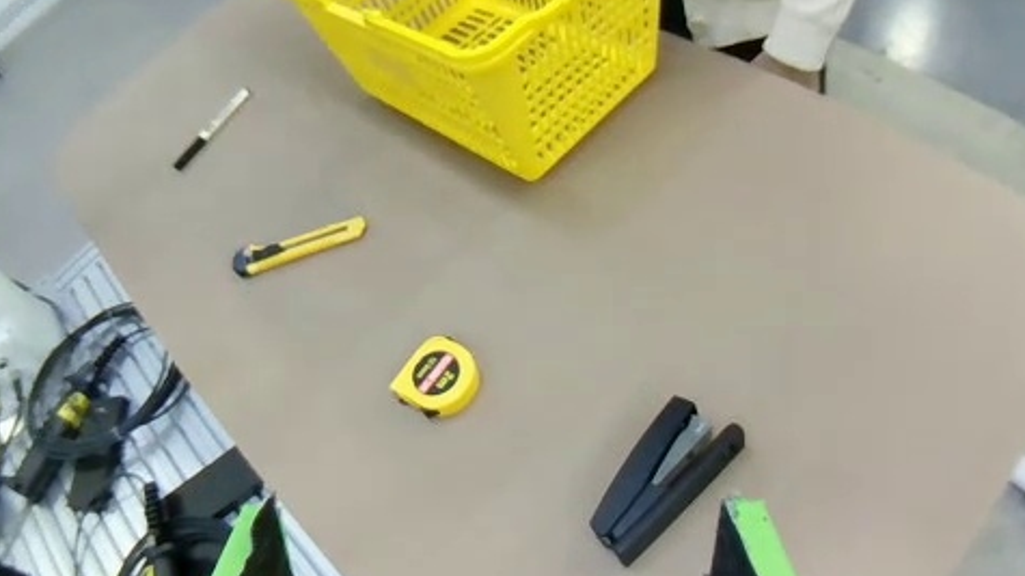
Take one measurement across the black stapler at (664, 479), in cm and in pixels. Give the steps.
Physical span ≈ 5.5 cm
Endpoints: (632, 449), (690, 504)
Span in the image = √((690 − 632)² + (504 − 449)²) = 80 px
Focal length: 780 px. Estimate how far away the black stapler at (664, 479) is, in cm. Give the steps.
Depth = focal length × physical span ÷ span in the image = 780 × 5.5 ÷ 80 = 53.6 cm
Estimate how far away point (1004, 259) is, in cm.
53.8
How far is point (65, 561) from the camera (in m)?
0.79
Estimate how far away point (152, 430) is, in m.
0.87
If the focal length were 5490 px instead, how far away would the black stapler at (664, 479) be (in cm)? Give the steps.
Depth = focal length × physical span ÷ span in the image = 5490 × 5.5 ÷ 80 = 377.4 cm
